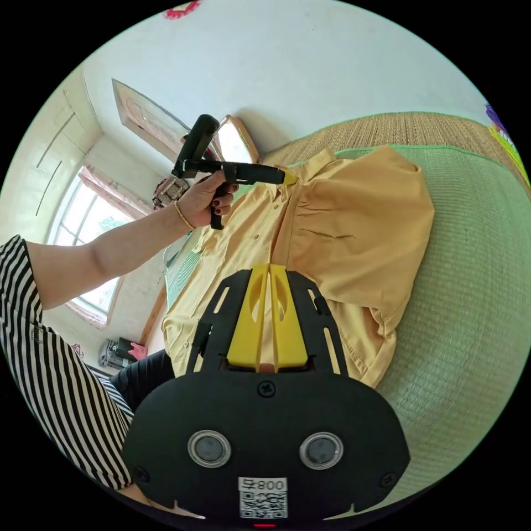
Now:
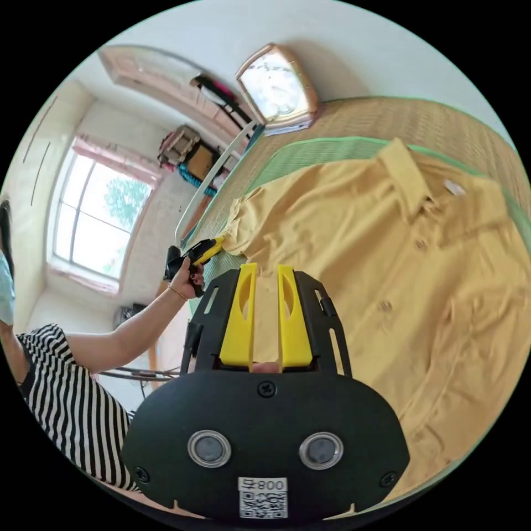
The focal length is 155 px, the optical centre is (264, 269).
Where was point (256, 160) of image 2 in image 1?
hidden
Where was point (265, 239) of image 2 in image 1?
[215, 238]
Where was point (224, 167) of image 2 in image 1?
hidden
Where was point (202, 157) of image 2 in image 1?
hidden
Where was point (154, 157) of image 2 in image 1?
[149, 200]
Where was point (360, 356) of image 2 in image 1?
[246, 264]
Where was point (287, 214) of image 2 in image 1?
[228, 222]
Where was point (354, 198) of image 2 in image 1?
[255, 202]
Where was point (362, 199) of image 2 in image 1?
[258, 201]
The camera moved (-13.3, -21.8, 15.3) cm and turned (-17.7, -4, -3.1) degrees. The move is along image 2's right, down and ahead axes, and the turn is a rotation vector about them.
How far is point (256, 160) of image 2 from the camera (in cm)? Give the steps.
Same point in image 1: hidden, so can't triangulate
Depth ≈ 53.4 cm
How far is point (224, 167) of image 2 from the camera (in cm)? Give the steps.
Same point in image 1: hidden, so can't triangulate
Depth ≈ 156.6 cm
